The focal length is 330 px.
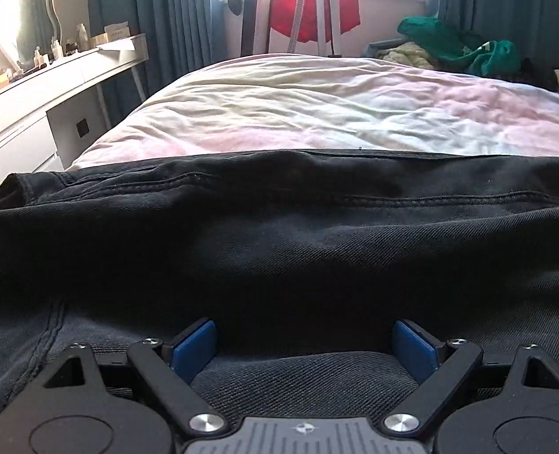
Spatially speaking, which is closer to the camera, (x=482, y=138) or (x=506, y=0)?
(x=482, y=138)

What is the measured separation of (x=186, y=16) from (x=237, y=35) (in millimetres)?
336

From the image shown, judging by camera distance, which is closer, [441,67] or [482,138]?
[482,138]

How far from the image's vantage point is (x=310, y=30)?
1.281 meters

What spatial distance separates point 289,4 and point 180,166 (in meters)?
1.396

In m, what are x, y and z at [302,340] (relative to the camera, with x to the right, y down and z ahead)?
(0.011, 0.059, 0.167)

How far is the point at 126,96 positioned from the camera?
6.098 ft

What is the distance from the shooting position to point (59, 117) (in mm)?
1542

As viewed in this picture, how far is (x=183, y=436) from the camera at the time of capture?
0.059 meters

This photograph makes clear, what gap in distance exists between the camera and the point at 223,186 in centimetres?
20.9

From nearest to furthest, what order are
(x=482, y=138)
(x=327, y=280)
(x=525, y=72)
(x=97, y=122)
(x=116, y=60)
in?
(x=327, y=280) → (x=482, y=138) → (x=525, y=72) → (x=116, y=60) → (x=97, y=122)

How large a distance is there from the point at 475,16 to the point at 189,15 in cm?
162.1

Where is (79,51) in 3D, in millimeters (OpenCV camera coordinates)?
(-1126, -986, 1436)

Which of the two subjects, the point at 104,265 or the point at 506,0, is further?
the point at 506,0

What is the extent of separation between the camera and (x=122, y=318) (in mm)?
175

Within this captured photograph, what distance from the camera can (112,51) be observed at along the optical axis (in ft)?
4.586

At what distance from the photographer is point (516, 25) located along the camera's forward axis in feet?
4.255

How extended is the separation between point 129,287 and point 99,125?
2.151 meters

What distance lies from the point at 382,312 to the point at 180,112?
1.391ft

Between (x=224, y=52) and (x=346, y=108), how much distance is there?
64.35 inches

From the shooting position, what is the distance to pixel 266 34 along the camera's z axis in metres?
1.239

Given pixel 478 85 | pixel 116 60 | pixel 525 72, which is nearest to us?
pixel 478 85

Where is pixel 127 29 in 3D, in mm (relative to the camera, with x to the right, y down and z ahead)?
(-911, -1175, 1585)
